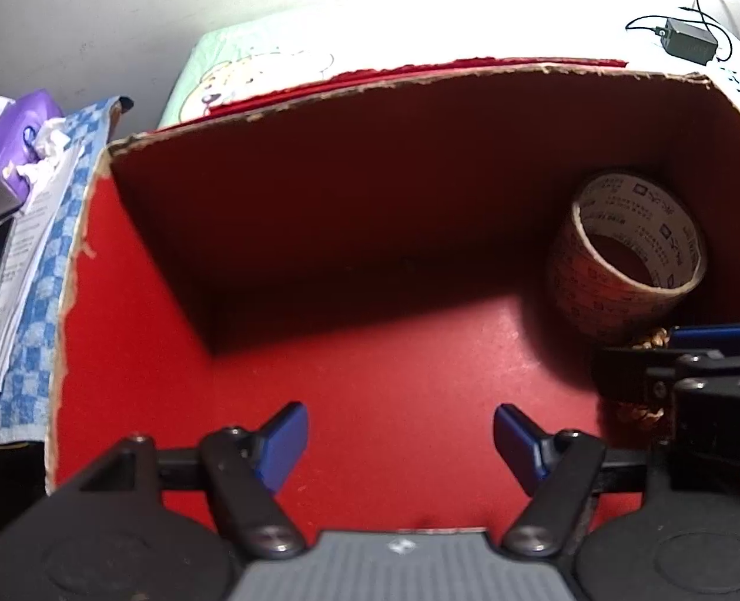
Give me the range from the camera to the surface at (214, 231).
About 21.9 centimeters
Which of the surface at (606, 162) and the surface at (154, 113) is the camera farther from?
The surface at (154, 113)
What's farther from the viewpoint: the surface at (275, 439) or the surface at (716, 324)?
The surface at (716, 324)
For my depth test, please say which of the surface at (605, 600) and the surface at (201, 267) is the farther object.
The surface at (201, 267)
Straight-line distance, the surface at (201, 267) to the surface at (606, 162)?
About 24.1 centimeters
